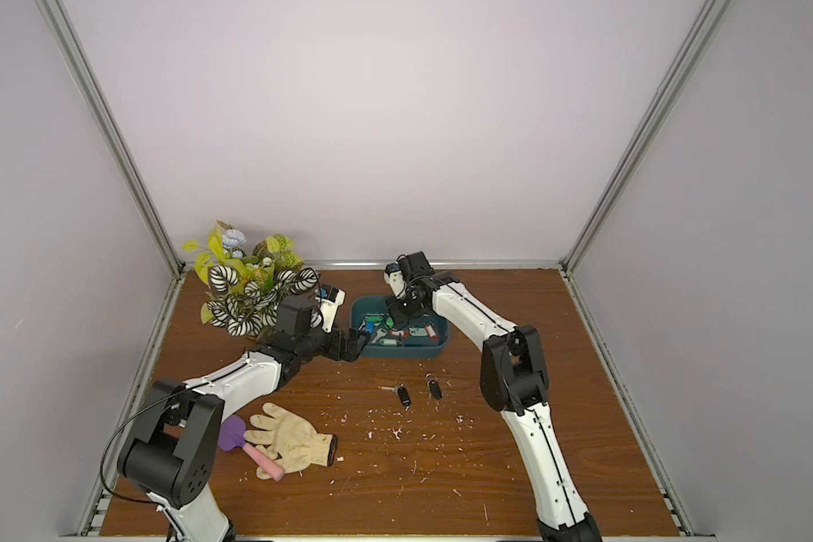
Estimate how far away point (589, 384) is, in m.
0.994
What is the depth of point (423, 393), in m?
0.973
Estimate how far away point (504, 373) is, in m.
0.657
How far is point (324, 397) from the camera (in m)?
0.974
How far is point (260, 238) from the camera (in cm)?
97.2
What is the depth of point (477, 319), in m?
0.722
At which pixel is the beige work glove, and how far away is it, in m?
(278, 435), 0.900 m
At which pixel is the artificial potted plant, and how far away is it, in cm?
(252, 289), 87.4 cm
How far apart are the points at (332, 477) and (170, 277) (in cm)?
80.2
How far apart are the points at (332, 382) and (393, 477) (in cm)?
25.9
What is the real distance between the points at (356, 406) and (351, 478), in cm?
16.1
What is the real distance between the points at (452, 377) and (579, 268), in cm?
57.9
